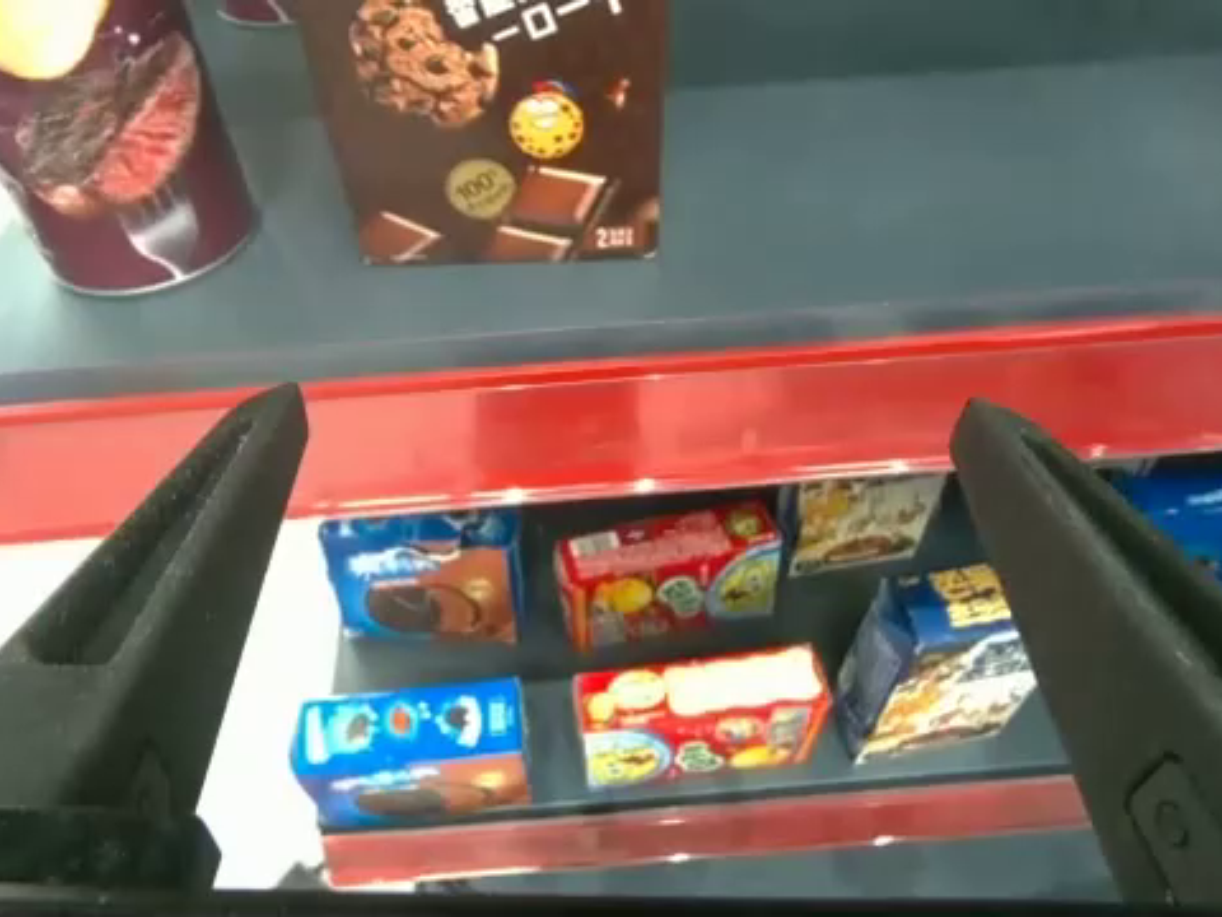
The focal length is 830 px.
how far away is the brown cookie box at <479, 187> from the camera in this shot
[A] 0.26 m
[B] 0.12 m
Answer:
A
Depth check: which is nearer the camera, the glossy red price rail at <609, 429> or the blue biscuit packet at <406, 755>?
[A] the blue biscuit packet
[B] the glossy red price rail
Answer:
B
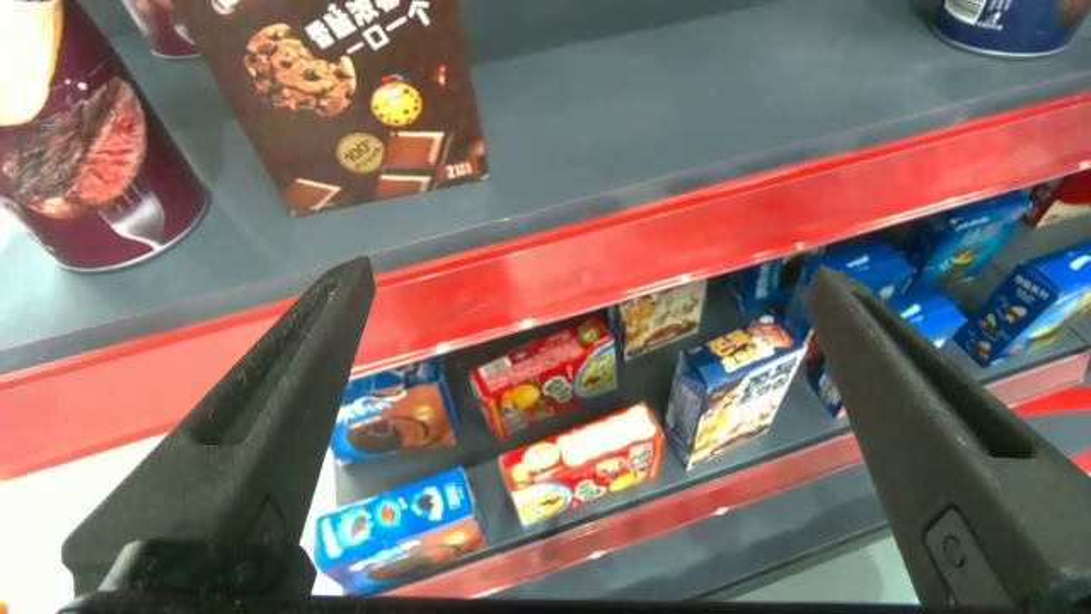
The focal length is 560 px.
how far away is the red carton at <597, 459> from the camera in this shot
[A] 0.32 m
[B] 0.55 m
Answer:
B
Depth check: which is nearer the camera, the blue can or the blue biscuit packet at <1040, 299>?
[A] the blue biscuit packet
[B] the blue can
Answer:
B
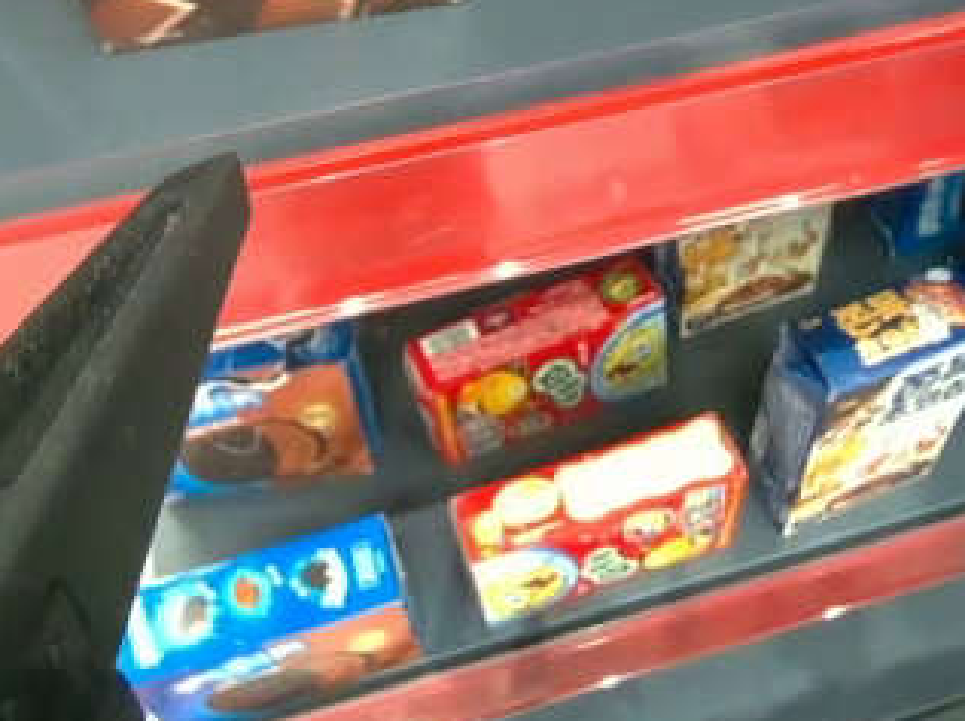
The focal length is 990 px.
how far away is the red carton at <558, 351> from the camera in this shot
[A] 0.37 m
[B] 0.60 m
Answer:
B
